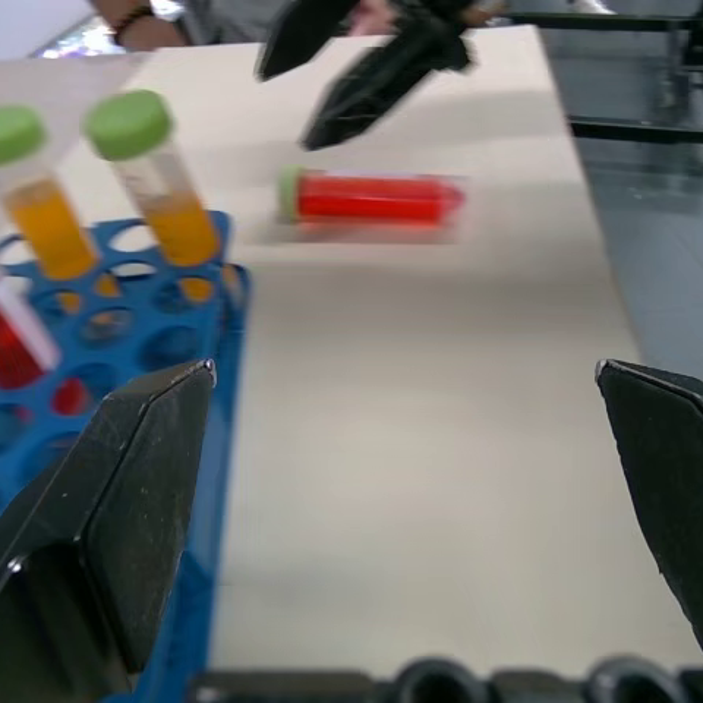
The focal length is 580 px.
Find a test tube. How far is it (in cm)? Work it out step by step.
Location: (131, 125)
Endpoints: (114, 97), (198, 264)
Size in the image = sqrt((198 - 114)^2 + (264 - 97)^2) = 187 px
Physical size: about 7.8 cm
Distance = focal length * physical size / size in the image = 580 * 7.8 / 187 = 24.2 cm
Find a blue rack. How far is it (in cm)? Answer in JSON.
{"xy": [144, 330], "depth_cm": 24.5}
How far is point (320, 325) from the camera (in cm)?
30.4
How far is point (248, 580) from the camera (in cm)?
21.5
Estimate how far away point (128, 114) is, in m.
0.226
